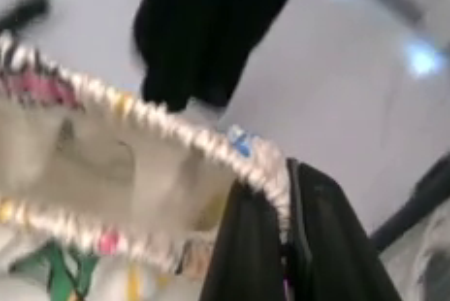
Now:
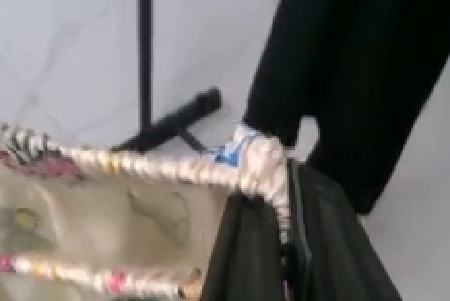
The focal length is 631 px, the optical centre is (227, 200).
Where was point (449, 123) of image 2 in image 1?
[303, 18]
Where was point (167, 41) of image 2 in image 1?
out of view
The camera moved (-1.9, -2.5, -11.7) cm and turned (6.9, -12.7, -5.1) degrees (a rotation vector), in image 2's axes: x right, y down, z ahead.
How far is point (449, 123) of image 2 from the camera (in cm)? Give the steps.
Match in image 1: (303, 18)
Lens distortion: small
Without the rotation = (303, 18) rotated by (-6.9, 12.7, 5.1) degrees = (460, 104)
Shift in y = 104 - 123 = -19 px
Pixels from centre = 104 - 200 = -96 px
Depth = (focal length * move down - pixels from centre * move ahead) / shift = (631 * (-2.5) - (-96) * (-11.7)) / (-19) = (-1577.5 - 1123.2) / (-19) = -2700.7 / (-19) = 142.1 cm
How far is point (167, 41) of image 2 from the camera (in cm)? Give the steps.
Match in image 1: out of view, so can't triangulate
Estimated depth: about 146.9 cm
